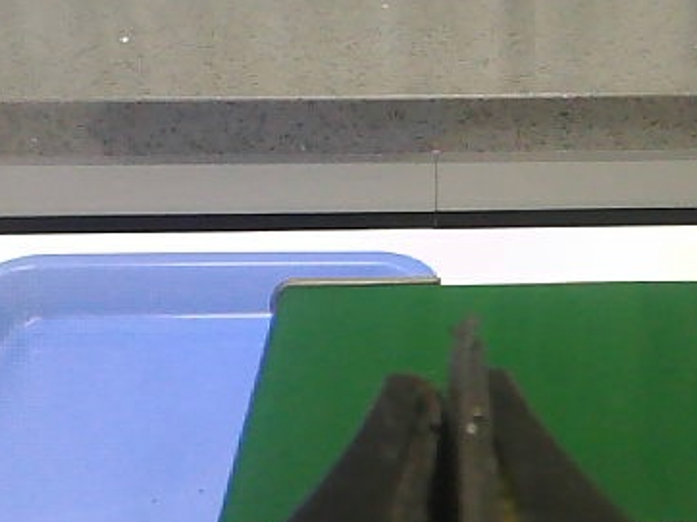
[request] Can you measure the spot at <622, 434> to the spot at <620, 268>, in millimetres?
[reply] It comes to 227 mm.
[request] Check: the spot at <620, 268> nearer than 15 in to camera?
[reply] No
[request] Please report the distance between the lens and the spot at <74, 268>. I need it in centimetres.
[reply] 54.9 cm.
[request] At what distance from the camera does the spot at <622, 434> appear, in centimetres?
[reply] 35.4 cm.
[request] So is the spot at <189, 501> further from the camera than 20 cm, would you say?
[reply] Yes
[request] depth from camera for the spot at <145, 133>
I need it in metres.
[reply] 0.605 m.
